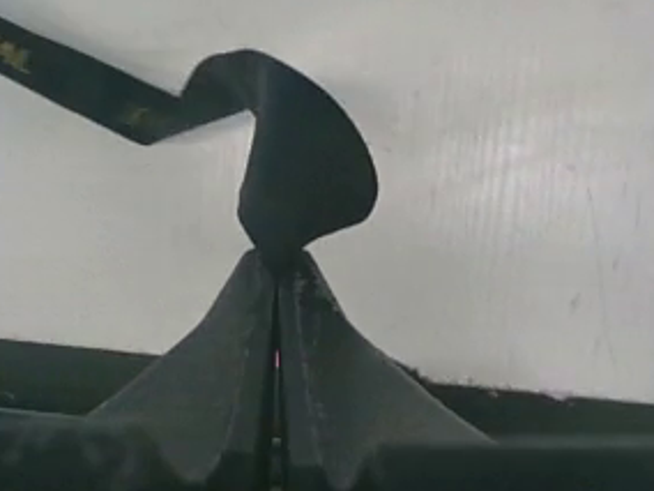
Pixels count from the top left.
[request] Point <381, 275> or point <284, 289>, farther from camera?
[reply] Point <381, 275>.
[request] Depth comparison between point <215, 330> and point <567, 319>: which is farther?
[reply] Point <567, 319>.
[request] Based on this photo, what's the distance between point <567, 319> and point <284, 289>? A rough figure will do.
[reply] 29 cm.
